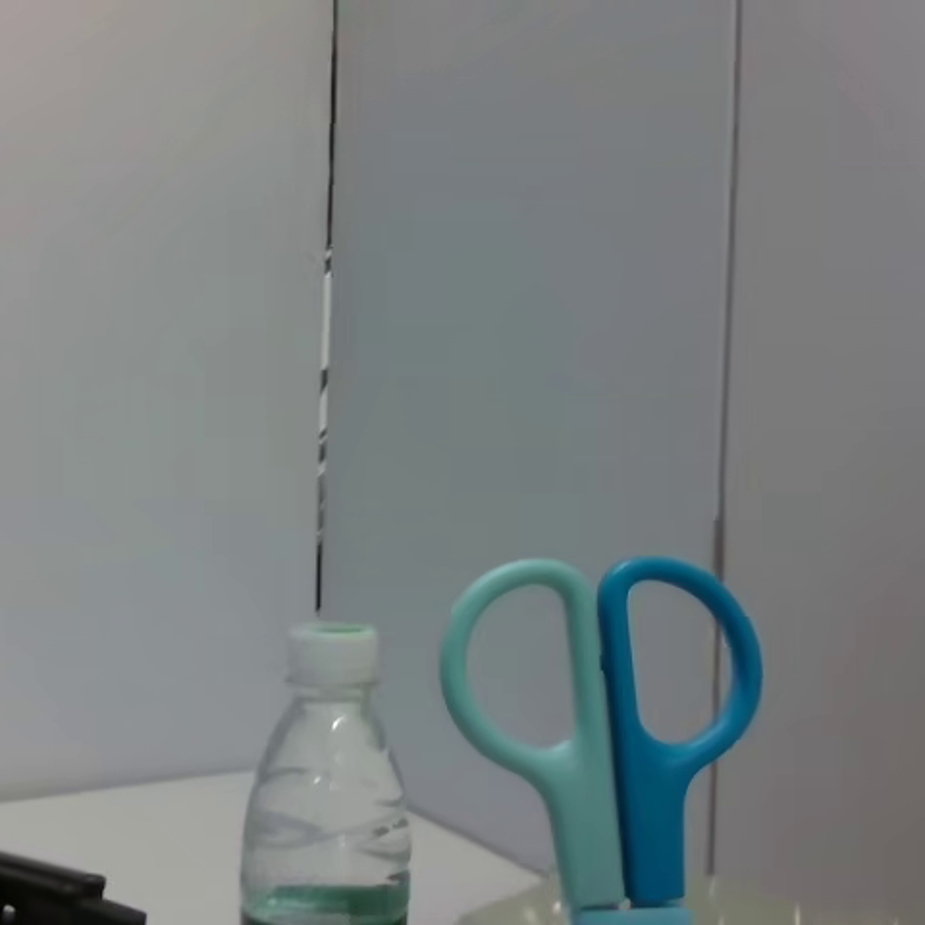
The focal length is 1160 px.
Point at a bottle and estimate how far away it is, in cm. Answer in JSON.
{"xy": [328, 812], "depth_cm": 39.5}
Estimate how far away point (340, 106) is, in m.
0.889
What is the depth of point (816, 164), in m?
0.531
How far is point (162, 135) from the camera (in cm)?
83.9
